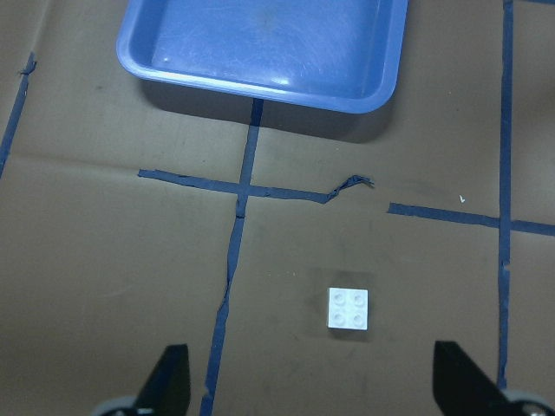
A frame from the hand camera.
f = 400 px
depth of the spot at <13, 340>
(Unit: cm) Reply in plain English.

The range from the camera to the spot at <13, 340> is 35.1 centimetres.

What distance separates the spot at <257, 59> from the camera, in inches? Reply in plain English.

The spot at <257, 59> sits 15.9 inches from the camera.

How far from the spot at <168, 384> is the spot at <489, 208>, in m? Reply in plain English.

The 3D distance between the spot at <489, 208> and the spot at <168, 384> comes to 0.334 metres.

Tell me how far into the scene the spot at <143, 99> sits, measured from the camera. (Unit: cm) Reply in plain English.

The depth of the spot at <143, 99> is 39.9 centimetres.

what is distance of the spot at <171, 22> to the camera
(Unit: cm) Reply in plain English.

The spot at <171, 22> appears at a camera distance of 41.6 centimetres.

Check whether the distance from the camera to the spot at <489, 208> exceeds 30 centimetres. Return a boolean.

True

